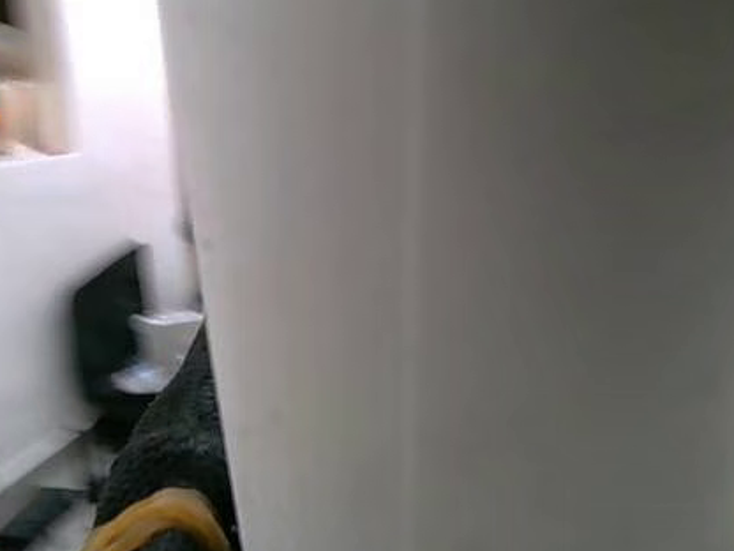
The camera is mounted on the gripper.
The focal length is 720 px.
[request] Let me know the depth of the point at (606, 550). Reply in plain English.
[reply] Around 5.8 centimetres.
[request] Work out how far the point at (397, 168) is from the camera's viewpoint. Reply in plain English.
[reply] About 5.0 centimetres from the camera.
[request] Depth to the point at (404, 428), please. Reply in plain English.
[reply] 5.5 centimetres from the camera.
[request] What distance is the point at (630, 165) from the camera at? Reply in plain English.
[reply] I'd estimate 4.7 centimetres.
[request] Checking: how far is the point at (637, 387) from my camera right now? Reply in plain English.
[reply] 5.3 centimetres or so.
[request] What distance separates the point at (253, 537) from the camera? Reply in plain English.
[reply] I'd say 6.7 centimetres.
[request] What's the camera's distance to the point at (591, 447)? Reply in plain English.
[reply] I'd say 5.4 centimetres.
